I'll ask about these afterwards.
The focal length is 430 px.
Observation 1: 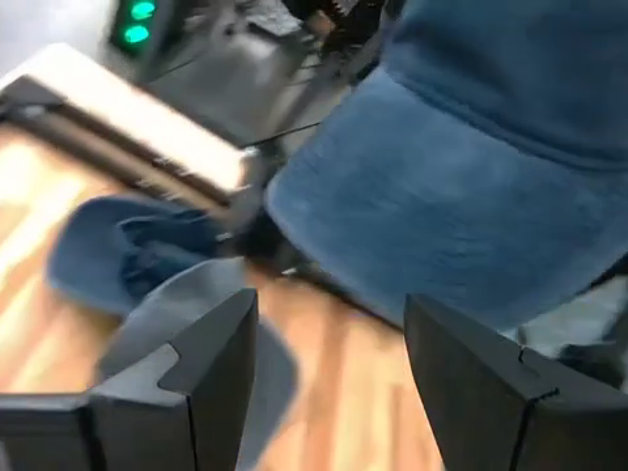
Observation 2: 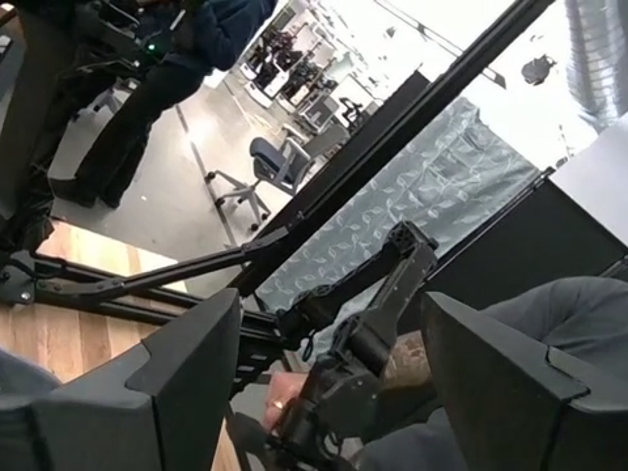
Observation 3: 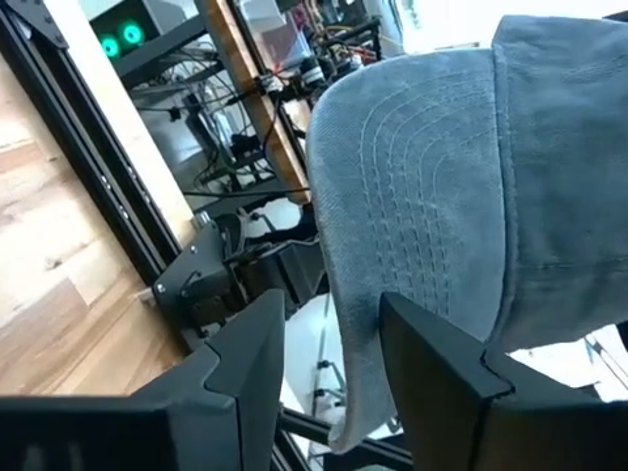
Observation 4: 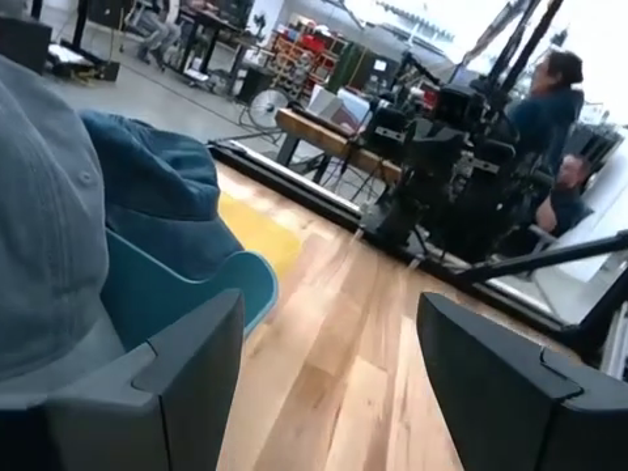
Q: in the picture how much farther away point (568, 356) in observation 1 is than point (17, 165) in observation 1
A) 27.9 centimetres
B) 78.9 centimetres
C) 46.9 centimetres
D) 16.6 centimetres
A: A) 27.9 centimetres
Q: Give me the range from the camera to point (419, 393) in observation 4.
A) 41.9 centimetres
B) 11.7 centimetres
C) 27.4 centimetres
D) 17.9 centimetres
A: A) 41.9 centimetres
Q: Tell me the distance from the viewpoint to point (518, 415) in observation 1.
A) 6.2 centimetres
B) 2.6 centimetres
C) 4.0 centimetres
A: A) 6.2 centimetres
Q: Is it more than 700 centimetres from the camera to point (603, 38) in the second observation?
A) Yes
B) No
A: B) No
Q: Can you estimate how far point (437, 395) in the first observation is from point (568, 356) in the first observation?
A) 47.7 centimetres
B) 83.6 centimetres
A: B) 83.6 centimetres
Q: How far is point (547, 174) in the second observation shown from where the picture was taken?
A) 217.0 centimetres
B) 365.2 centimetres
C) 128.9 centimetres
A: A) 217.0 centimetres
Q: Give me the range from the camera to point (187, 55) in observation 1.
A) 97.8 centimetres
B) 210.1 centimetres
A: B) 210.1 centimetres
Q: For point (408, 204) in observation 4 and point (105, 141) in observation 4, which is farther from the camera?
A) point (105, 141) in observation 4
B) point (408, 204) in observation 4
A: B) point (408, 204) in observation 4
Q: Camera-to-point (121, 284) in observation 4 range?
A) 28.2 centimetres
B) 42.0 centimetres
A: A) 28.2 centimetres
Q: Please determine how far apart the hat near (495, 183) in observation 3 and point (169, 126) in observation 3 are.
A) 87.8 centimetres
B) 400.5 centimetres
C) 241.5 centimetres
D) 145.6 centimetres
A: C) 241.5 centimetres
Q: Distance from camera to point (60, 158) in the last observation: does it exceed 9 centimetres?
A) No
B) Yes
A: B) Yes
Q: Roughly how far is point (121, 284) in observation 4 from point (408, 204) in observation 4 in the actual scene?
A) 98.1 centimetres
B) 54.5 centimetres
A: B) 54.5 centimetres
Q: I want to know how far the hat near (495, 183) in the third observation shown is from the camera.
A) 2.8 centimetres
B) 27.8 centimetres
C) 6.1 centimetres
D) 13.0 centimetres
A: D) 13.0 centimetres
